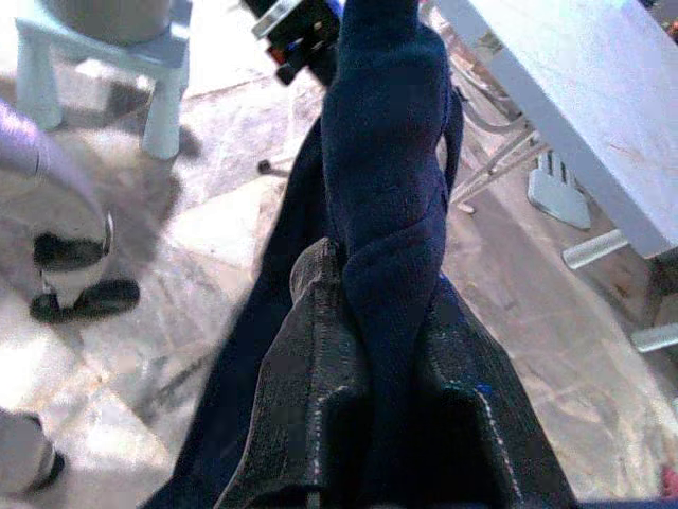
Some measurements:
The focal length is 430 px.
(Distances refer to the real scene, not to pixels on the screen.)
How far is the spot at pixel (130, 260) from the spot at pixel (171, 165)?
10.5 inches.
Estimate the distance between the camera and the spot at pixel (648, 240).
23.2 inches.
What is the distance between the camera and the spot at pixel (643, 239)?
23.3 inches.
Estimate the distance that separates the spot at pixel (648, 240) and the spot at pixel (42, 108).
45.9 inches.
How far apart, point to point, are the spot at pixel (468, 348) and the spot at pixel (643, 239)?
26.3 inches.
